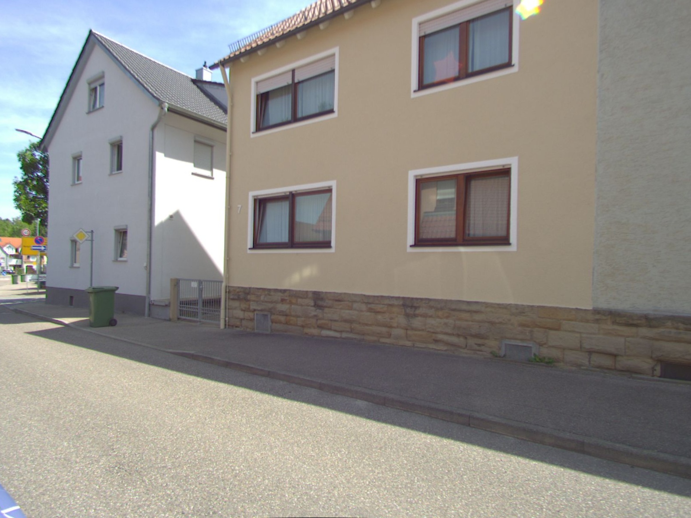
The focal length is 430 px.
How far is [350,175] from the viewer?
29.1 ft

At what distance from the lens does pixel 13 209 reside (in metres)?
20.5

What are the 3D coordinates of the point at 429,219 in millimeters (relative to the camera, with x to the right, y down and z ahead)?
(1603, -728, 8360)

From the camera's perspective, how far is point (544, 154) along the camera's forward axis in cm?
682

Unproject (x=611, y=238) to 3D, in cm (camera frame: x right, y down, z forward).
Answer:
(372, -29, 631)

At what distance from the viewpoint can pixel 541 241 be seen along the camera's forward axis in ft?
22.3

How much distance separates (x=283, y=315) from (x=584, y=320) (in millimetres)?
5835

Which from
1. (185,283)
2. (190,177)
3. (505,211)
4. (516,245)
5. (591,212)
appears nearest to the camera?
(591,212)

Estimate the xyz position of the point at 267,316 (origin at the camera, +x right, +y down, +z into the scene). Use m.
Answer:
(-1.82, 1.30, 9.96)

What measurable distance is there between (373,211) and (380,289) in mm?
1489

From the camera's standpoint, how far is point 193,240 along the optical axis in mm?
14399

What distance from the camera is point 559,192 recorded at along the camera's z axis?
21.9 ft

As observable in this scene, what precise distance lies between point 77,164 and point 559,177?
17343 millimetres

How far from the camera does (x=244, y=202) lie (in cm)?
1065

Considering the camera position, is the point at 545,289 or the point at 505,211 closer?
the point at 545,289

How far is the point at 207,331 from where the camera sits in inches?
442

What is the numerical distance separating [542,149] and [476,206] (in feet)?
4.58

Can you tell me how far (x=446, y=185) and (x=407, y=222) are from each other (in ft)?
3.34

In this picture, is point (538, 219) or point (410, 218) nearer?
point (538, 219)

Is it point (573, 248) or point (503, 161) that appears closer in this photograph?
point (573, 248)

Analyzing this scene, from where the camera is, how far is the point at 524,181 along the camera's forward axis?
274 inches

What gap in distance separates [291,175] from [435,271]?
4039 millimetres

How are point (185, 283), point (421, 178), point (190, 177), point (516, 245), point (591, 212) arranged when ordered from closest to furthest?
point (591, 212) < point (516, 245) < point (421, 178) < point (185, 283) < point (190, 177)
